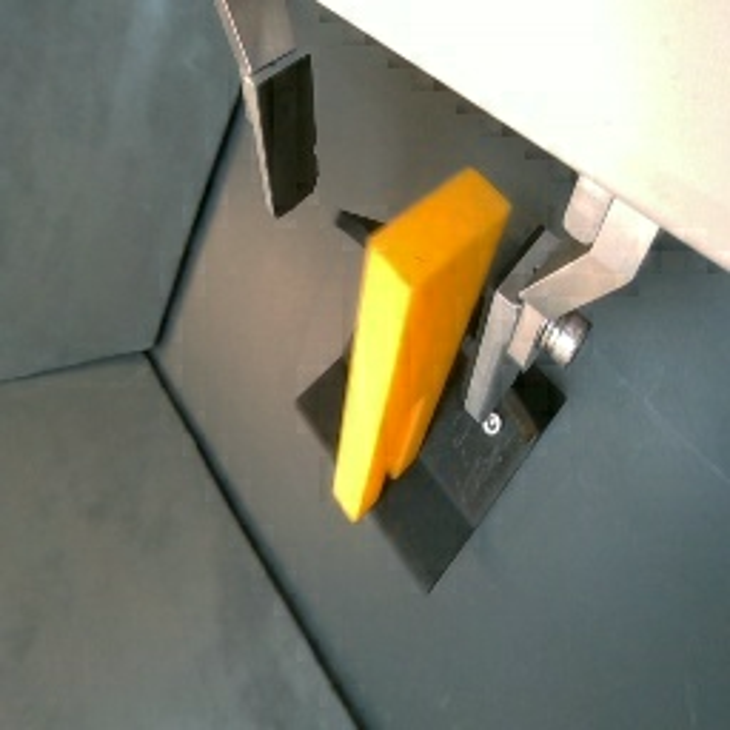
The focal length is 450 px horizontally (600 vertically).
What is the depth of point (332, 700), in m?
0.321
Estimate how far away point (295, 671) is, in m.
0.328
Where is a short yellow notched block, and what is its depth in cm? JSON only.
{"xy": [423, 275], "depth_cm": 13.6}
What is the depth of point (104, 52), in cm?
32.4
